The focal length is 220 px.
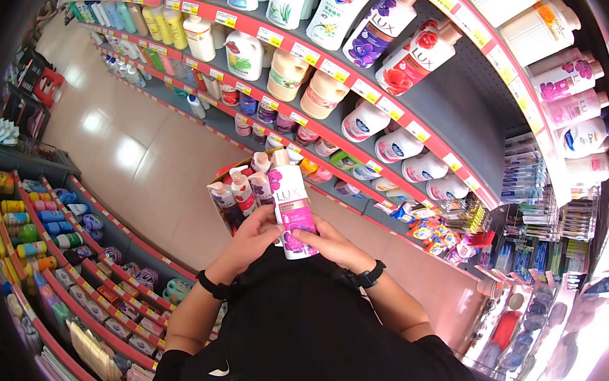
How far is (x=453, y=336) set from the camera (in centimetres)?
188.4

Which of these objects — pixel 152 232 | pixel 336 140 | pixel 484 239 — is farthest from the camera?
pixel 152 232

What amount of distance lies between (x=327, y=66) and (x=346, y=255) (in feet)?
1.23

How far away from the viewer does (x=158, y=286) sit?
0.99m

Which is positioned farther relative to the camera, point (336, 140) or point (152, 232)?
point (152, 232)

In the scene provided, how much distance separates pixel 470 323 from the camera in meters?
1.77

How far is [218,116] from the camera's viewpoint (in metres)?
1.18

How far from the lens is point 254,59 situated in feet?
1.73

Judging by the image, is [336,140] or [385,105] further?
[336,140]

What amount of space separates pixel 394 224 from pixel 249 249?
1.38m

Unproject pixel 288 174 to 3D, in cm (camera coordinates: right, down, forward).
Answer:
(-3.1, -3.1, 41.0)

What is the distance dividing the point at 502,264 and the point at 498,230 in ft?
1.29

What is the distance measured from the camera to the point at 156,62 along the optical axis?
2.351 ft

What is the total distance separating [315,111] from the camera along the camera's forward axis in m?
0.66

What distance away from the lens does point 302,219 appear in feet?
1.32

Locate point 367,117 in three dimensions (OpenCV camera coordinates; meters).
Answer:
(0.176, -0.208, 0.571)

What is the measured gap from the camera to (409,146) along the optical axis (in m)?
0.57

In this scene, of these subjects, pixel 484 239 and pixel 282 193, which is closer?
pixel 282 193

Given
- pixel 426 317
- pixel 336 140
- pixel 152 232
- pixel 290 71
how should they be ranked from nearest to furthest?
pixel 426 317 → pixel 290 71 → pixel 336 140 → pixel 152 232

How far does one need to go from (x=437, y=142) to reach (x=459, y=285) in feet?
7.32

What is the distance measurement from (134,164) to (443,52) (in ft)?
5.97

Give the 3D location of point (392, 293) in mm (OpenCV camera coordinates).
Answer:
(169, 202, 363)

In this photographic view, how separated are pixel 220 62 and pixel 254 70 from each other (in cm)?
15.6
